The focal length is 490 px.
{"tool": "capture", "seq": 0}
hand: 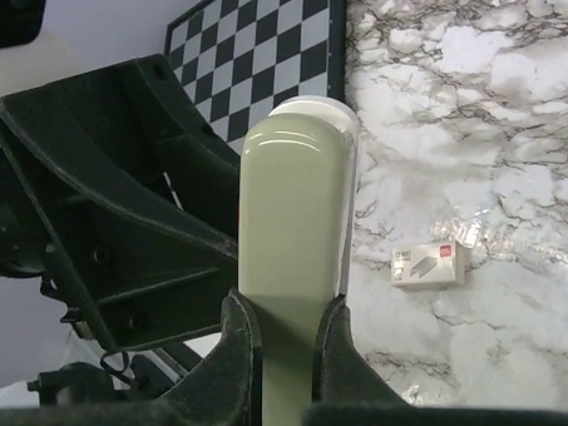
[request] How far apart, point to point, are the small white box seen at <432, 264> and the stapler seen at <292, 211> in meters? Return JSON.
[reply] {"result_m": 0.256}
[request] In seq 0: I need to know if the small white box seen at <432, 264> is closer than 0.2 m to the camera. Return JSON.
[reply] {"result": false}
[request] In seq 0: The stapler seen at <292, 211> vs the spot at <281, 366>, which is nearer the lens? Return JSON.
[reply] {"result": "spot at <281, 366>"}
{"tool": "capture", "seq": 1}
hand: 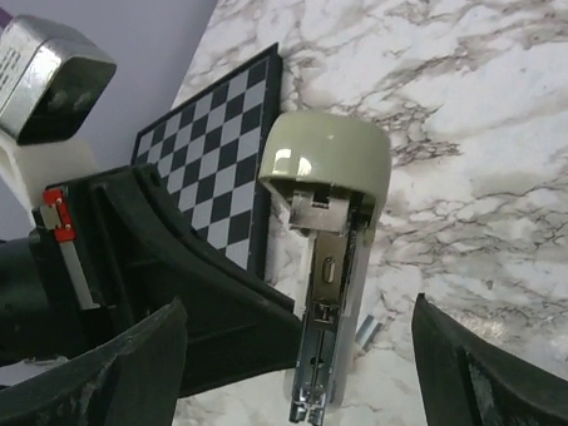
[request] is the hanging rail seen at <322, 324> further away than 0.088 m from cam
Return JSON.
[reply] {"result": true}
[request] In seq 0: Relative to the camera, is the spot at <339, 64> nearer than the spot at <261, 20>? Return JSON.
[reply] {"result": true}
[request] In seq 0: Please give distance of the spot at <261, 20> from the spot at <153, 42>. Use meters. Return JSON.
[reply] {"result_m": 0.227}
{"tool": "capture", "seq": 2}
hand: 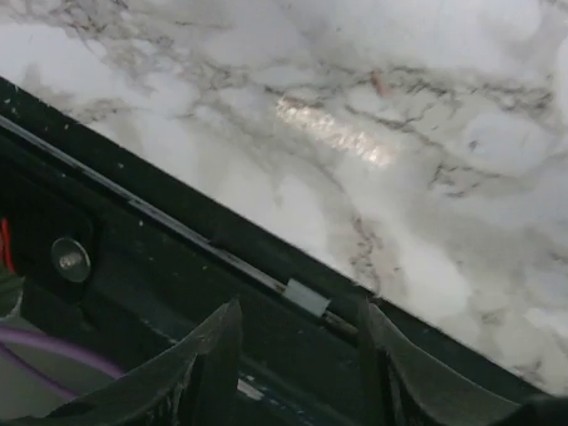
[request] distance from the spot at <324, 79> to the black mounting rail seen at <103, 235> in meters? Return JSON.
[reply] {"result_m": 0.172}
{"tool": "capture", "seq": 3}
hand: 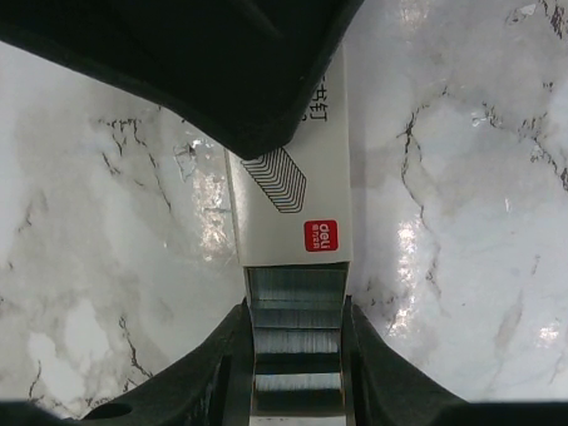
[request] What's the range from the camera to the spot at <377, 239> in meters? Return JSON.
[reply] {"result_m": 0.142}
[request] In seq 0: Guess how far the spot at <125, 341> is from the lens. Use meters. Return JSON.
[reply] {"result_m": 0.189}
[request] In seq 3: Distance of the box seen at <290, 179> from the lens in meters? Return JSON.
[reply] {"result_m": 0.123}
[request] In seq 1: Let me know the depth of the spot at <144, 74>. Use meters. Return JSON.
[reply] {"result_m": 0.832}
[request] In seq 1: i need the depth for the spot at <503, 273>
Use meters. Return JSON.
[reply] {"result_m": 0.338}
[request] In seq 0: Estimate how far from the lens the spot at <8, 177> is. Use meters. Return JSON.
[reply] {"result_m": 0.186}
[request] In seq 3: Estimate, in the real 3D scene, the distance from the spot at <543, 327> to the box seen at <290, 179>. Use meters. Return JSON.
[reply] {"result_m": 0.093}
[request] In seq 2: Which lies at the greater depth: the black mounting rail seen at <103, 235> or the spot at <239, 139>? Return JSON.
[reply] {"result": "black mounting rail seen at <103, 235>"}
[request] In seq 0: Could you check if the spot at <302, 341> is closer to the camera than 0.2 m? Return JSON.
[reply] {"result": true}
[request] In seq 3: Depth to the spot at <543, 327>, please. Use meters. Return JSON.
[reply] {"result_m": 0.145}
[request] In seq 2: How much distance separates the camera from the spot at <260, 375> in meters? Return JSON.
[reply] {"result_m": 0.292}
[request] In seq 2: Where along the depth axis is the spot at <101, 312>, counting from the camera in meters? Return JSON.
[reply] {"result_m": 0.327}
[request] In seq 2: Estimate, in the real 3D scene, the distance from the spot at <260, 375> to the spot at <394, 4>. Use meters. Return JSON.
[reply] {"result_m": 0.211}
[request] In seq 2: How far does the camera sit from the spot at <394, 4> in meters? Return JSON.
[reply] {"result_m": 0.207}
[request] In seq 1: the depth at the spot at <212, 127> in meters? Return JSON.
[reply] {"result_m": 0.666}
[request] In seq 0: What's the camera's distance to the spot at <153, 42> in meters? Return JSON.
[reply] {"result_m": 0.737}
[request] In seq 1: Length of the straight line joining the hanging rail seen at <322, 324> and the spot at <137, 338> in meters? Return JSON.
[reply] {"result_m": 0.087}
